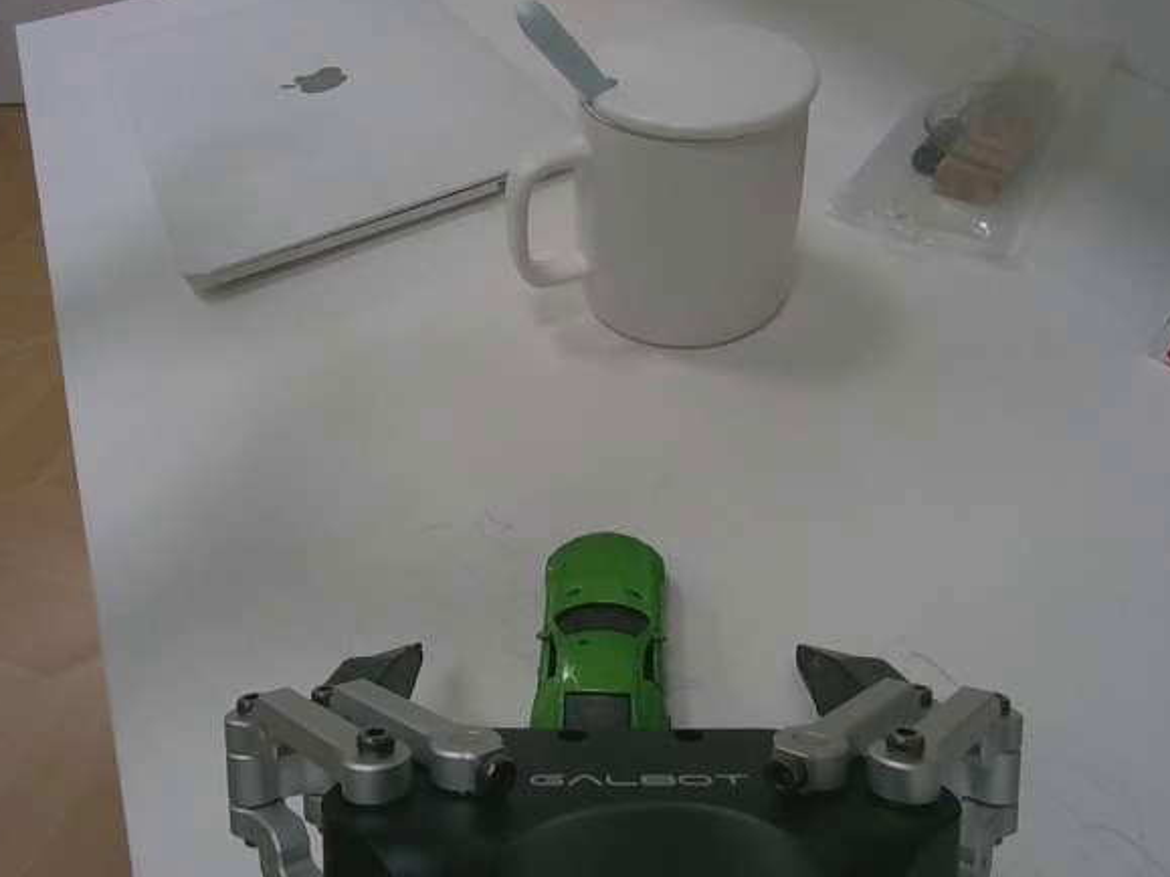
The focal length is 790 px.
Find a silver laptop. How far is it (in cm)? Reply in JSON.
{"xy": [320, 118], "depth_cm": 44.8}
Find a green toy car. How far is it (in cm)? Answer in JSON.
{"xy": [603, 625], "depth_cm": 23.1}
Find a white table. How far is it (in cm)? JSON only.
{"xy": [298, 492], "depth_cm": 29.2}
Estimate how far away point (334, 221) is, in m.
0.38
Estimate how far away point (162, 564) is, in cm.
27.6
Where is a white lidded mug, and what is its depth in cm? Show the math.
Location: (690, 178)
Opposite edges: (536, 169), (801, 196)
Size in pixels = sqrt((801 - 536)^2 + (196 - 169)^2) = 266 px
True size ≈ 10.0 cm
Distance from the camera = focal length * true size / size in pixels = 790 * 10.0 / 266 = 29.7 cm
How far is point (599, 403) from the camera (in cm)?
31.2
